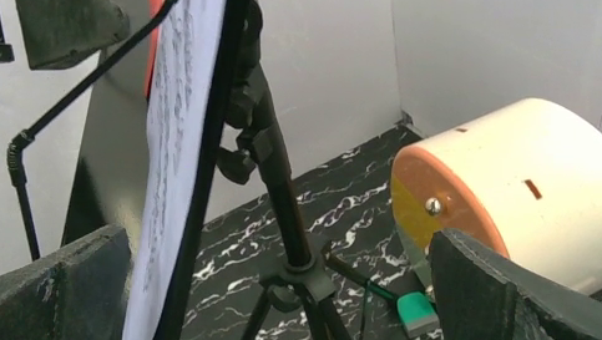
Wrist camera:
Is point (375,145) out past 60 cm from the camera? Yes
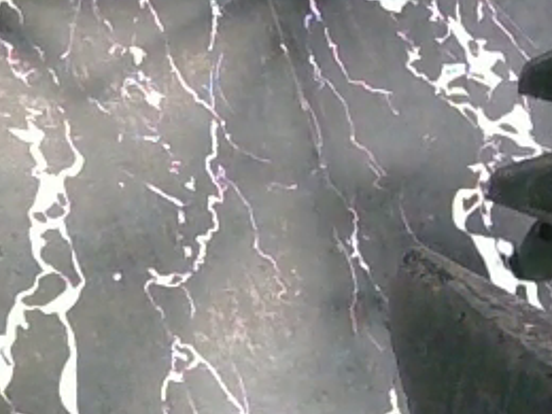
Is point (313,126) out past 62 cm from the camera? No
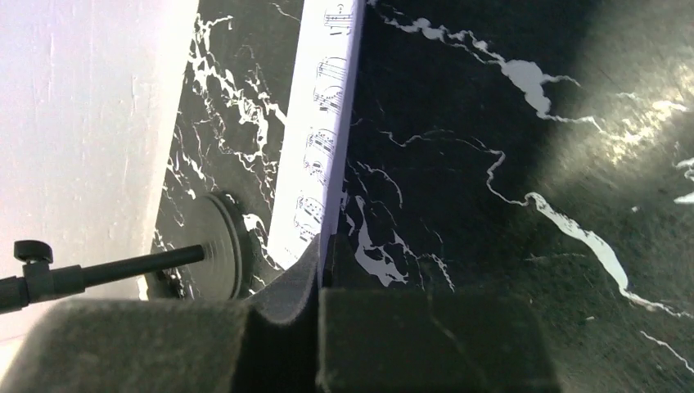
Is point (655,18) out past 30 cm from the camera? No
